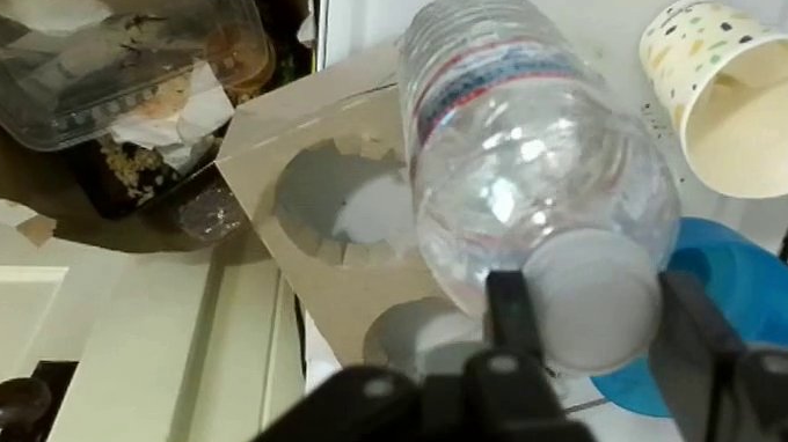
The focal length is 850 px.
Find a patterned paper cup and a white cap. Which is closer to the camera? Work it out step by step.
Patterned paper cup: pixel (753, 83), depth ≈ 48.9 cm
White cap: pixel (589, 271), depth ≈ 16.3 cm
Comparison: 16.3 < 48.9
Closer: white cap
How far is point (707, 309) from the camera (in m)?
0.148
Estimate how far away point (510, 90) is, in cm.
20.6
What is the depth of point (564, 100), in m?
0.199
